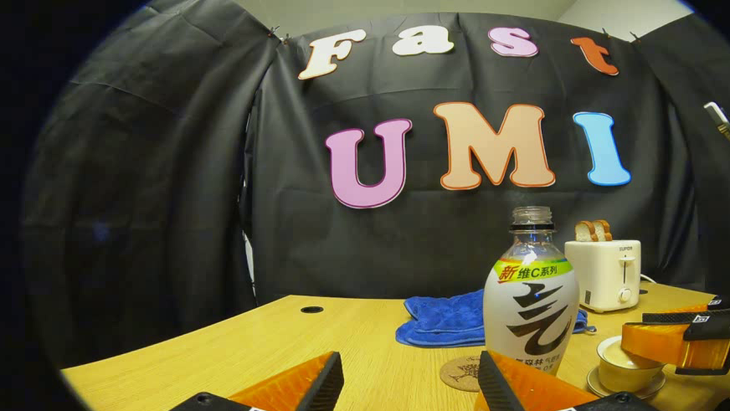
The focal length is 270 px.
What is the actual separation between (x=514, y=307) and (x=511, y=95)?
862mm

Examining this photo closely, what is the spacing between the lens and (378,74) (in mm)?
836

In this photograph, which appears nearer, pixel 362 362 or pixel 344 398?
pixel 344 398

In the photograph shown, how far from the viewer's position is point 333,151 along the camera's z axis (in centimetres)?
83.5

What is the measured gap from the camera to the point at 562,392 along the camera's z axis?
5.9 cm

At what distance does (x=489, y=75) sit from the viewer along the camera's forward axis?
735 millimetres

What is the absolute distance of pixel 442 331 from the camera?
1.181ft

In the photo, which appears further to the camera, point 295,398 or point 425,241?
point 425,241

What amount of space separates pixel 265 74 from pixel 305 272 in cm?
90.3

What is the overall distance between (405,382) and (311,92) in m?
0.99

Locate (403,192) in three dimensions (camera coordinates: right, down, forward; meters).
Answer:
(0.106, -0.041, 0.750)

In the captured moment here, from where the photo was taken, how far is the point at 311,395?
0.269 ft

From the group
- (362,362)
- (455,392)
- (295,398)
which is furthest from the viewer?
(362,362)

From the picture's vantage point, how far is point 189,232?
721 mm

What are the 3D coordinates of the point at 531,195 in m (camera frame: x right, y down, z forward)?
(0.473, -0.047, 0.666)

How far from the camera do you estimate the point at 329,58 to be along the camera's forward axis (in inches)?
36.08

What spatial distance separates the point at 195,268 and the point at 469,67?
3.758ft
